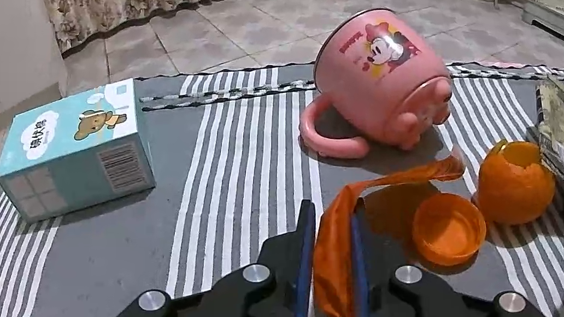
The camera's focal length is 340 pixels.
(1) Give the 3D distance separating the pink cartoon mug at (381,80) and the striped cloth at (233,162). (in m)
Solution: The straight-line distance between the pink cartoon mug at (381,80) and the striped cloth at (233,162) is 0.106 metres.
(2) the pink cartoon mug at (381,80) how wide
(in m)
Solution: For the pink cartoon mug at (381,80), the width is 0.098 metres.
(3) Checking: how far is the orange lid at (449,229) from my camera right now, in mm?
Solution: Seen from the camera, the orange lid at (449,229) lies at a depth of 164 millimetres.
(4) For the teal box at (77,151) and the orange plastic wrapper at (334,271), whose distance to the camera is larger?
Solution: Of the teal box at (77,151) and the orange plastic wrapper at (334,271), the one sitting further away is the teal box.
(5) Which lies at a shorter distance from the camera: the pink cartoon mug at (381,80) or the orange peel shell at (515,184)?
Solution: Checking the pink cartoon mug at (381,80) against the orange peel shell at (515,184), the one with less depth is the orange peel shell.
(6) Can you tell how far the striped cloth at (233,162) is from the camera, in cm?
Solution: Looking through the camera, the striped cloth at (233,162) is about 21.1 centimetres away.
